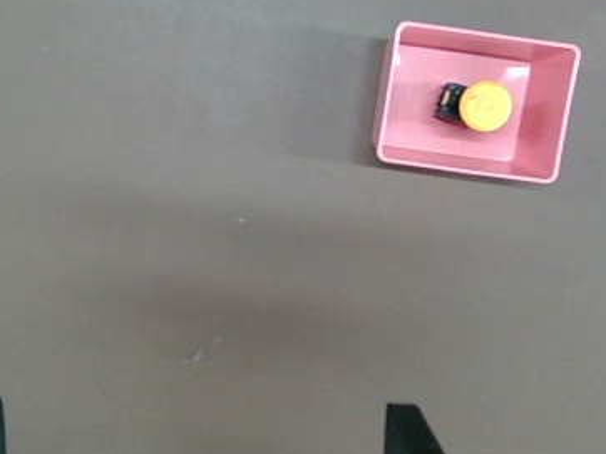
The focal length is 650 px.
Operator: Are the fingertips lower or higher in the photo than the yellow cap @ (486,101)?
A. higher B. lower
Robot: B
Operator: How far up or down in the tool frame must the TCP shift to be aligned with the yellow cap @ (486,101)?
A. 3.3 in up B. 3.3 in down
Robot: A
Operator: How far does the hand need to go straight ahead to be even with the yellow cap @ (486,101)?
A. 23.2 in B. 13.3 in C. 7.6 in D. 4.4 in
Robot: B
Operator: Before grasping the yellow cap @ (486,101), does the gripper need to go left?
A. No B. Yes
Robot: A
